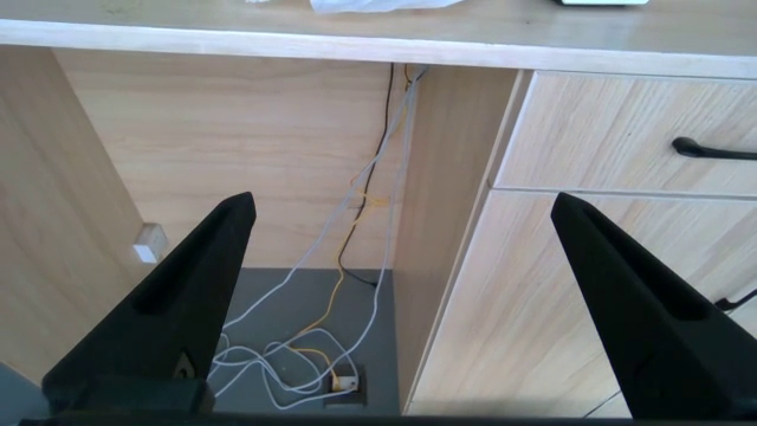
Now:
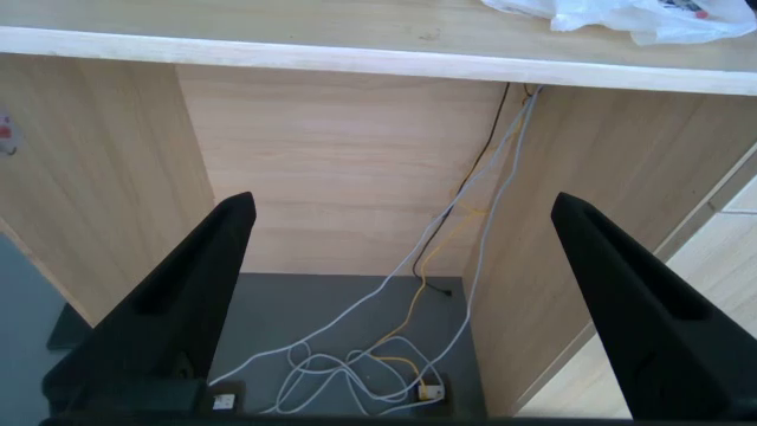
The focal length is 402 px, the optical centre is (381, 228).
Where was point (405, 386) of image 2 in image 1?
[317, 377]
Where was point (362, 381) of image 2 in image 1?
[276, 373]
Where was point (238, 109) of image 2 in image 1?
[129, 100]
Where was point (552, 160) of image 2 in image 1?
[427, 146]
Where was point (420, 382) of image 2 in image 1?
[331, 373]
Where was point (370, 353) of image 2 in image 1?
[289, 345]
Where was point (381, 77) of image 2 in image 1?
[264, 66]
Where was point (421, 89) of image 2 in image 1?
[307, 77]
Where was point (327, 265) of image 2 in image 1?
[254, 258]
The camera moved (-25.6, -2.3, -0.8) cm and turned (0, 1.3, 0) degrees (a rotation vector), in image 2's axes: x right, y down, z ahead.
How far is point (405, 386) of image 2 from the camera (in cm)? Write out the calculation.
Match in image 1: (317, 377)
Lens distortion: small
Corrected for the turn = (317, 377) rotated by (0, -1.3, 0) degrees = (308, 378)
Shift in x = 308 - 405 = -97 px
Pixels from centre = 308 - 381 = -73 px
Depth = (focal length · move right - pixels from centre · move ahead) / shift = (402 · (-25.6) - (-73) · (-0.8)) / (-97) = (-10291.2 - 58.4) / (-97) = -10349.6 / (-97) = 106.7 cm
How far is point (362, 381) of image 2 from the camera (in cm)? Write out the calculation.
Match in image 1: (276, 373)
Lens distortion: small
Corrected for the turn = (276, 373) rotated by (0, -1.3, 0) degrees = (266, 374)
Shift in x = 266 - 362 = -96 px
Pixels from centre = 266 - 381 = -115 px
Depth = (focal length · move right - pixels from centre · move ahead) / shift = (402 · (-25.6) - (-115) · (-0.8)) / (-96) = (-10291.2 - 92) / (-96) = -10383.2 / (-96) = 108.2 cm
